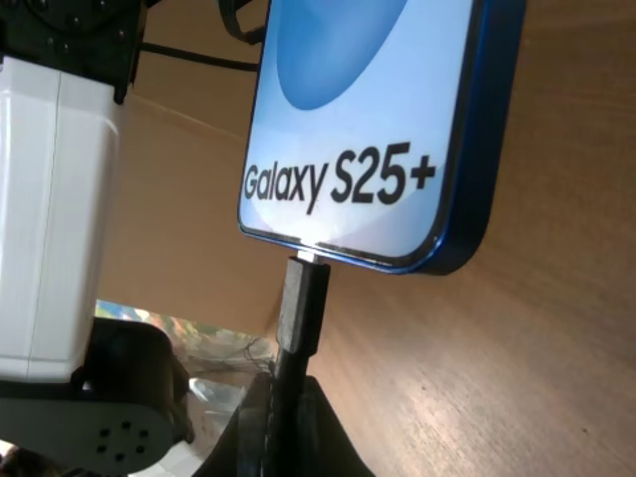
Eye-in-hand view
Question: What's the length of the vector from point (29, 270) to point (524, 261), in m?
Answer: About 0.421 meters.

Question: How far does point (15, 178) lie from the point of view of this shot, in m?
Answer: Point (15, 178) sits about 0.207 meters away.

Question: Pick the nearer of point (538, 119) and point (86, 392).
Answer: Should be point (86, 392).

